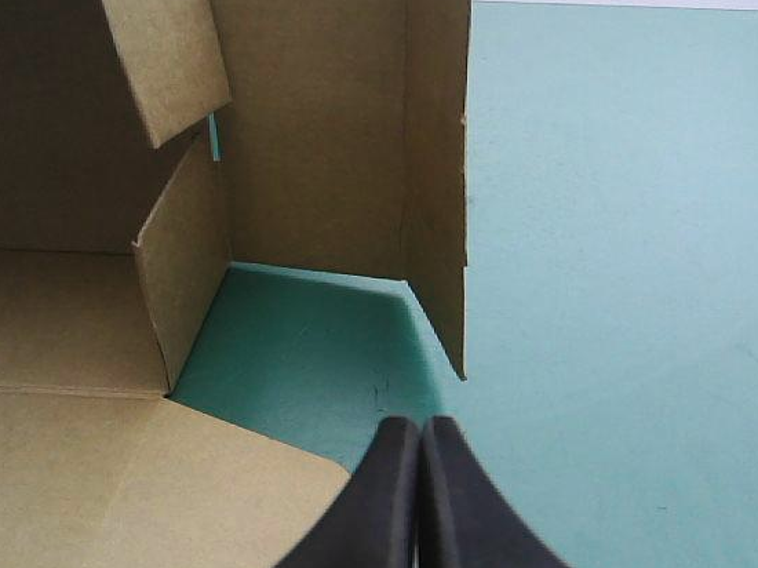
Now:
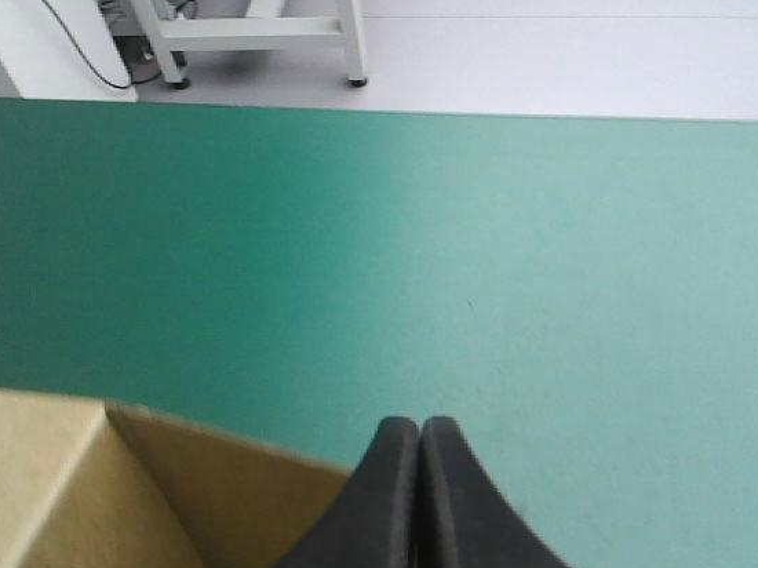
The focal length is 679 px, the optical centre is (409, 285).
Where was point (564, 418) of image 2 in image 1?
[508, 157]
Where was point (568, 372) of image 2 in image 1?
[511, 133]
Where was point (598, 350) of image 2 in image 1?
[537, 122]
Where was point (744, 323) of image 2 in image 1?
[656, 108]
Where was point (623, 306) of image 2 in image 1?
[557, 99]
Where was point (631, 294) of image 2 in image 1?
[564, 92]
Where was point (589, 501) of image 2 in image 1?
[529, 199]
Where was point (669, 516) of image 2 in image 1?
[595, 206]
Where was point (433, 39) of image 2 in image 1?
hidden
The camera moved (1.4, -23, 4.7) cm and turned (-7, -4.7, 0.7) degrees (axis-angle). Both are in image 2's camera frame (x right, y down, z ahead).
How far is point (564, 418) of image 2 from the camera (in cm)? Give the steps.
Same point in image 1: (508, 157)
Lens distortion: small
Without the rotation = (508, 157) rotated by (7, 4.7, -0.7) degrees = (568, 64)
Disparity in y = 64 - 418 = -354 px
Pixels from centre = 64 - 285 = -221 px
Depth = (focal length * move down - pixels from centre * move ahead) / disparity = (679 * (-23) - (-221) * 4.7) / (-354) = (-15617 - (-1038.7)) / (-354) = -14578.3 / (-354) = 41.2 cm
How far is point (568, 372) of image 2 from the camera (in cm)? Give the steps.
Same point in image 1: (511, 133)
Lens distortion: small
Without the rotation = (511, 133) rotated by (7, 4.7, -0.7) degrees = (571, 38)
Disparity in y = 38 - 372 = -334 px
Pixels from centre = 38 - 285 = -247 px
Depth = (focal length * move down - pixels from centre * move ahead) / disparity = (679 * (-23) - (-247) * 4.7) / (-334) = (-15617 - (-1160.9)) / (-334) = -14456.1 / (-334) = 43.3 cm
